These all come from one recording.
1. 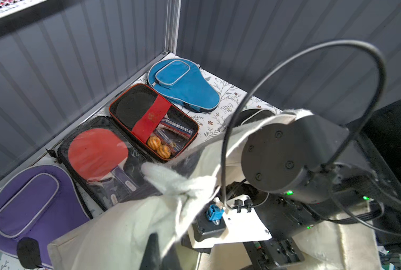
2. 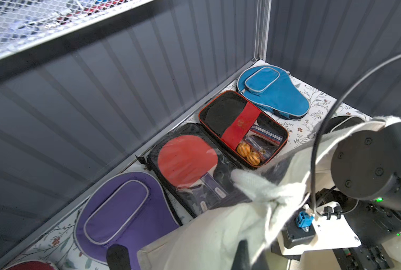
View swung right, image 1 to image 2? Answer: no
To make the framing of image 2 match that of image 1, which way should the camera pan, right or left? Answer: right
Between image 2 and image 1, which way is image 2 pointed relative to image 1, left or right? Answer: left
